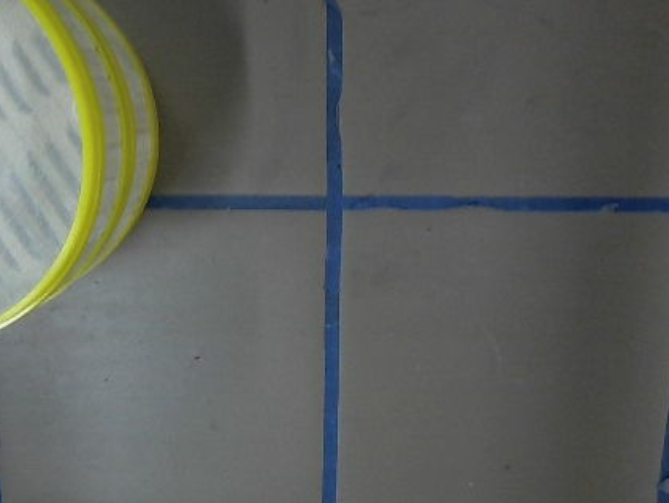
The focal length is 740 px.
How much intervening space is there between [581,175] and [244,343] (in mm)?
247

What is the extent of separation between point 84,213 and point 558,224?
29.7 cm

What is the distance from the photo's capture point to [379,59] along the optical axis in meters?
0.466

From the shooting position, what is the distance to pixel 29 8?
0.340 m

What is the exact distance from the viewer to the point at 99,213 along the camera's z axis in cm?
37.5

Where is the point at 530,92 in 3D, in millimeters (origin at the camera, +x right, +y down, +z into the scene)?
(123, -99, 470)

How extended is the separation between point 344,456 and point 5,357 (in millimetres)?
248

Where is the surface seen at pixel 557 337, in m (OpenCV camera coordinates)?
(0.150, 0.058, 0.501)

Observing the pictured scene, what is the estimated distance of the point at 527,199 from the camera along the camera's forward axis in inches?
19.01

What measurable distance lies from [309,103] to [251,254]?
106 mm

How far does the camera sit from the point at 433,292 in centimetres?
49.5

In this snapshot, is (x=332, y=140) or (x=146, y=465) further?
(x=146, y=465)

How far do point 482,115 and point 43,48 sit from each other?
262mm

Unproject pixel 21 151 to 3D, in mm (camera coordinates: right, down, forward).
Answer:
(-169, -54, 393)

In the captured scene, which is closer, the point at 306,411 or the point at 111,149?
the point at 111,149

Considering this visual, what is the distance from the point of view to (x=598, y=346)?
1.646 ft

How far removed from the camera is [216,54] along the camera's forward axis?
0.466m

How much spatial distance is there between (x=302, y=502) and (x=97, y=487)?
5.85 inches

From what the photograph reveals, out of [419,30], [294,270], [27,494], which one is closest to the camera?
[419,30]

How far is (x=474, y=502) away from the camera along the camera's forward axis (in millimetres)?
524

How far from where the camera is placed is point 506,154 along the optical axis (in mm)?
477

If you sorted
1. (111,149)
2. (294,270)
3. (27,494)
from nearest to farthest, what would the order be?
(111,149) < (294,270) < (27,494)
